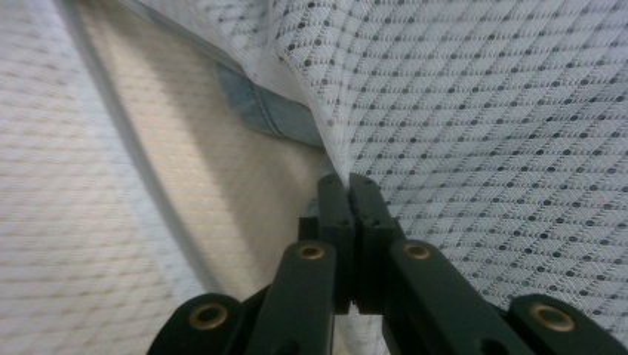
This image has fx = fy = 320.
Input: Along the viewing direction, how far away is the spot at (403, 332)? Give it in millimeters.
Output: Approx. 68 millimeters.
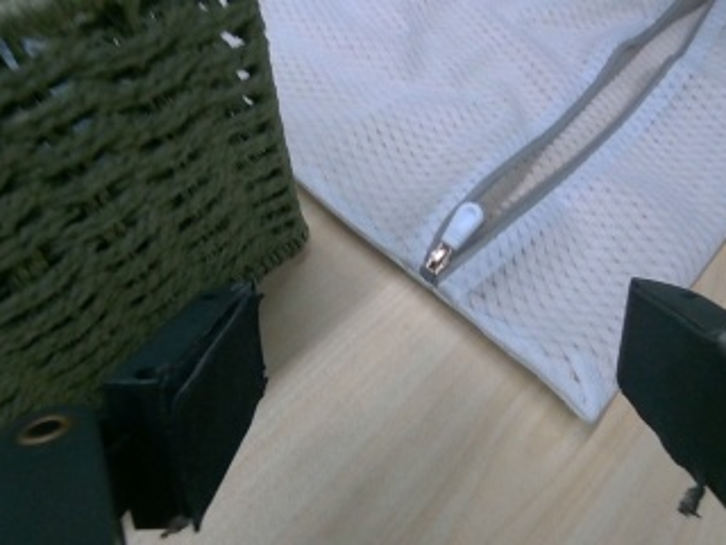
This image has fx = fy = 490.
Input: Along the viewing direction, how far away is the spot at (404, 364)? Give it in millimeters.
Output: Approx. 175 millimeters.
